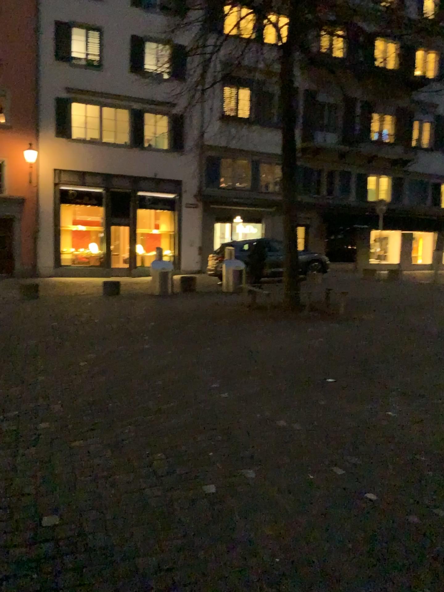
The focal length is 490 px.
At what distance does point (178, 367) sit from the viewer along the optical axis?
16.2 feet

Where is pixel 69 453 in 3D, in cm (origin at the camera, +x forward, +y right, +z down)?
(295, -91, 99)

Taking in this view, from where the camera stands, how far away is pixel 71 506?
238 cm

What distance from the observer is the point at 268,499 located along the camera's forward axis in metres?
2.49

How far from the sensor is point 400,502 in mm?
2488

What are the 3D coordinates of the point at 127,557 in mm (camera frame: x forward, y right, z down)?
(2029, -389, 1110)

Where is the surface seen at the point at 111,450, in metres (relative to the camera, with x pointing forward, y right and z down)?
(2.99, -0.67, 0.99)

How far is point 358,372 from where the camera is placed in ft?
16.2

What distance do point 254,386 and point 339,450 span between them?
4.68ft

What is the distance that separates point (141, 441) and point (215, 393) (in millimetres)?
1166

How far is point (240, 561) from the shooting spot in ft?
6.59

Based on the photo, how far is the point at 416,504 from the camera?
2467 mm

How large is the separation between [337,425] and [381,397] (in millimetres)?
839

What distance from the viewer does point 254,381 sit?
4.57 metres

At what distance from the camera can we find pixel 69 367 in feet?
15.6

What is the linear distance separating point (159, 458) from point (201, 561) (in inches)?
37.2

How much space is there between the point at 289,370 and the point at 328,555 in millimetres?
2953
